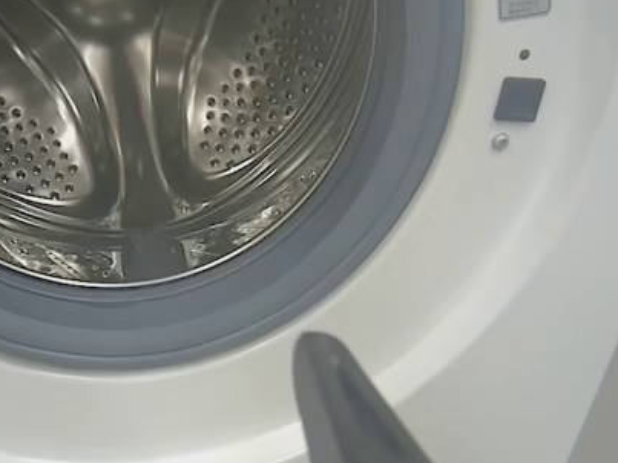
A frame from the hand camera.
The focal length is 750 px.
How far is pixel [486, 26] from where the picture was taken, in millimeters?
386 mm
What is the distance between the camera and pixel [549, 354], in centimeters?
45.9 cm
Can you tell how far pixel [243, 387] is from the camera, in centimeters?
44.1 cm
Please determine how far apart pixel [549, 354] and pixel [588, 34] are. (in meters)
0.176 m
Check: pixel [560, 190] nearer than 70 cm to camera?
yep
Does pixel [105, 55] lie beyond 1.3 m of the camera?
nope
